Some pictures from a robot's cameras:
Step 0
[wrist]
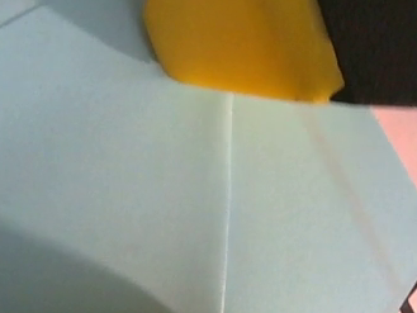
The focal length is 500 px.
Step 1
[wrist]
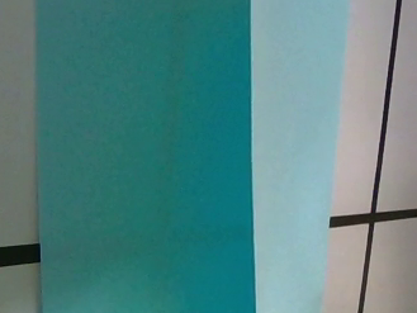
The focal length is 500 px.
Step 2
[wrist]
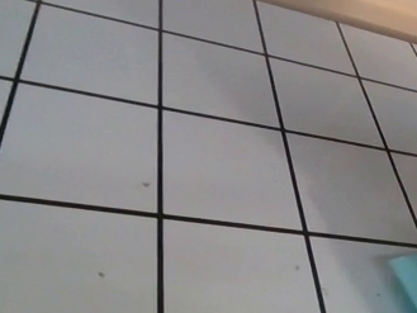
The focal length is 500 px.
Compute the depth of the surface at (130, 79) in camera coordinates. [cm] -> ~39.0 cm
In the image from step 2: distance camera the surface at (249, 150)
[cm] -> ~37.4 cm
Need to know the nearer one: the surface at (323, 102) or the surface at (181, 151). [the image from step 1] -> The surface at (181, 151)
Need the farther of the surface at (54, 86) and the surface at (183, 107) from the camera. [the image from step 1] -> The surface at (183, 107)
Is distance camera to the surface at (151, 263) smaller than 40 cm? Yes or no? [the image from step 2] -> Yes
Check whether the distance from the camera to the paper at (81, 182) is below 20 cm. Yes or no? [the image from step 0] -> Yes
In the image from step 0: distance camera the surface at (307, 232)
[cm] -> ~10.8 cm
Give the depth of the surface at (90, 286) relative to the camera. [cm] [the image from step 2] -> ~26.5 cm
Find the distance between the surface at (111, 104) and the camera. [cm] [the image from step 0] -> ~9.1 cm
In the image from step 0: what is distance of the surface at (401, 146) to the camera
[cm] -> ~12.7 cm
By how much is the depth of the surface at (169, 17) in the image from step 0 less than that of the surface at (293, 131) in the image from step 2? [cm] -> 31.8 cm
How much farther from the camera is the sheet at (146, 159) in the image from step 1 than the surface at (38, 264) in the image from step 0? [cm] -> 3.7 cm
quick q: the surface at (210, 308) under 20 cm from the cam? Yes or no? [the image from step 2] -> No
